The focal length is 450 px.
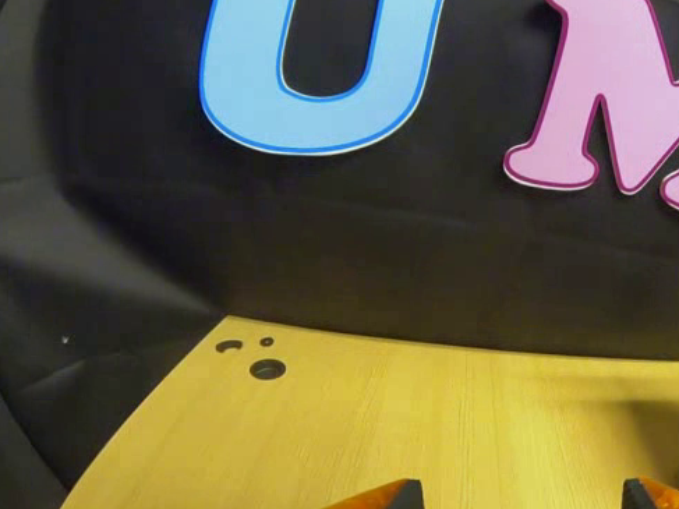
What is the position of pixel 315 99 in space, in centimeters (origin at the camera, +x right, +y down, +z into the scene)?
(-4.0, -19.6, 48.9)

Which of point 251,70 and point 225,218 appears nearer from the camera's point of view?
point 251,70

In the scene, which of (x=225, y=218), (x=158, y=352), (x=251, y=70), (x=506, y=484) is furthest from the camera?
(x=158, y=352)

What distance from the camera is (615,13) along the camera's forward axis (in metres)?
0.365

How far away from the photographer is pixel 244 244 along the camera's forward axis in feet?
2.106

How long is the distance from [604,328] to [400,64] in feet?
1.639

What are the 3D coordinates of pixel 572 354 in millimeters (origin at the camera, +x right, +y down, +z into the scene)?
(353, 179, 605)

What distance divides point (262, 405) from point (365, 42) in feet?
1.646

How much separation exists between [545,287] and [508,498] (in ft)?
1.059

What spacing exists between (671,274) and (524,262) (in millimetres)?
214

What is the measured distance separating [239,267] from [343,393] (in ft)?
0.851

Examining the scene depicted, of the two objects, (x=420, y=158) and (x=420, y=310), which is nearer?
(x=420, y=158)

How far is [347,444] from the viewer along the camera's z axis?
48.1 centimetres

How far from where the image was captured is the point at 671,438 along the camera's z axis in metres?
0.409

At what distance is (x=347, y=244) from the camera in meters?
0.600

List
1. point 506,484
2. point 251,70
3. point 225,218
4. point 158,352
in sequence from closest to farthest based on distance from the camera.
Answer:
point 506,484 < point 251,70 < point 225,218 < point 158,352

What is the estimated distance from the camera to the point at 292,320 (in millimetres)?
707

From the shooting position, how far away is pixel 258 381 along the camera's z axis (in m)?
0.609

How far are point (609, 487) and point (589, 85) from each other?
52.2 cm

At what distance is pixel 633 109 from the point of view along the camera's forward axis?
408 mm

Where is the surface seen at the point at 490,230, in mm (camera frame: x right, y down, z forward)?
(186, -35, 534)

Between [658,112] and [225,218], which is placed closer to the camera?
[658,112]

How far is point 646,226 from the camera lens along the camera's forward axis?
0.468 m
